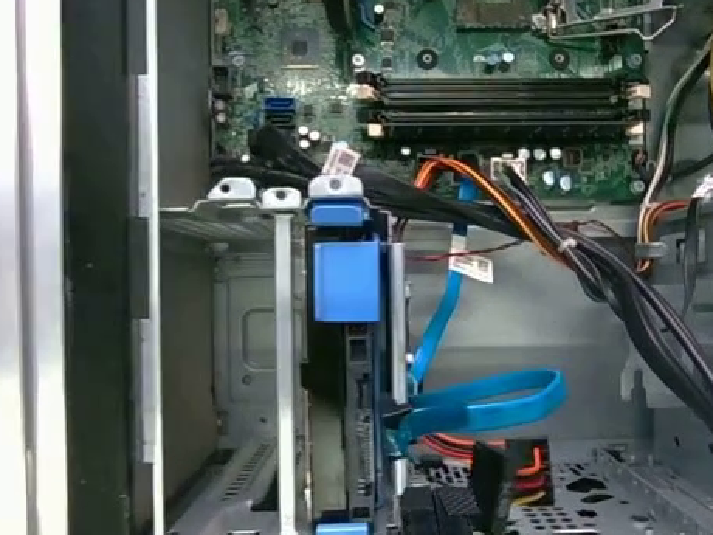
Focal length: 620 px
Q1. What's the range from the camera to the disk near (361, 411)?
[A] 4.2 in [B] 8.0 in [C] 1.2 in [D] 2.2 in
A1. [B]

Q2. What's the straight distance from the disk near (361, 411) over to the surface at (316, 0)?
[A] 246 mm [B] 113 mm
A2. [A]

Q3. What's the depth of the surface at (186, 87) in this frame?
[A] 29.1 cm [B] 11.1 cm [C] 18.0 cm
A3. [A]

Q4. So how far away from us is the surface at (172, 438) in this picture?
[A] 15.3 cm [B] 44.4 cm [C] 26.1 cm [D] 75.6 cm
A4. [C]

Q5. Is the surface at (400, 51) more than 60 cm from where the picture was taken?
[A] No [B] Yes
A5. [A]

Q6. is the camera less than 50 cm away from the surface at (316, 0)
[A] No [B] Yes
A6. [B]

